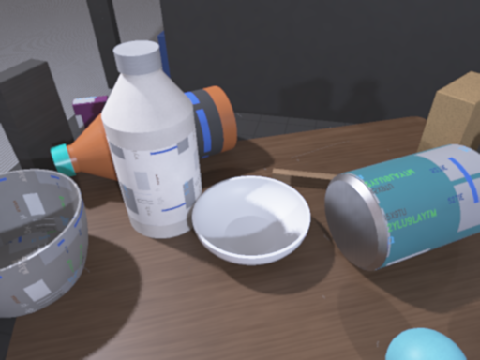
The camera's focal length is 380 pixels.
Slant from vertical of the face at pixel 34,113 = 0 degrees
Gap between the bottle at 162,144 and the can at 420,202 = 10.5cm
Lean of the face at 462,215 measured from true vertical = 22 degrees
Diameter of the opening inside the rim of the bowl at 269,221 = 9.0cm
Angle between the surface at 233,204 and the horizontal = 35 degrees
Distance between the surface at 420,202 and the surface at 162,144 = 18.1cm
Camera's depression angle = 38 degrees
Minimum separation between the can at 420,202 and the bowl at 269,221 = 1.4cm
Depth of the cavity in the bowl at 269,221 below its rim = 2.5cm
